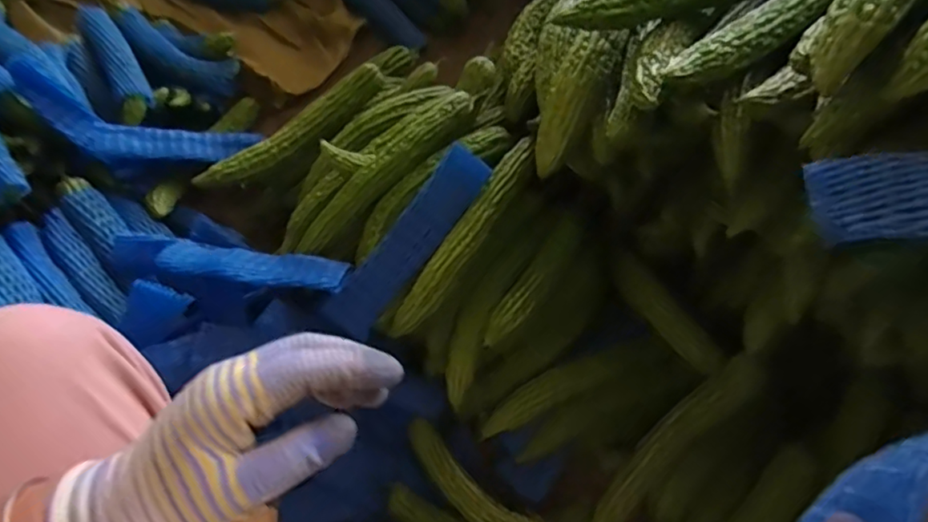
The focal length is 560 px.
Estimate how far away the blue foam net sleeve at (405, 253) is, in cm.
62.1
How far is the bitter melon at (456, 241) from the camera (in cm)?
62.8
